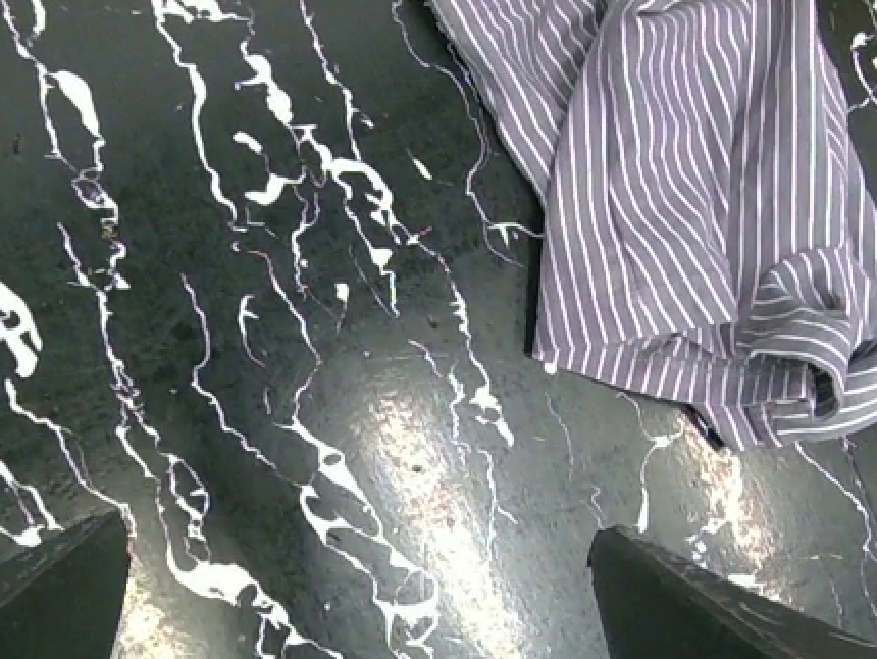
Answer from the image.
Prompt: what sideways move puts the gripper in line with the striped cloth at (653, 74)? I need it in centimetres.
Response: Maybe 10.8 cm to the right.

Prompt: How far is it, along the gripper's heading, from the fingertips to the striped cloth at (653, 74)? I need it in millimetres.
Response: Close to 222 mm.

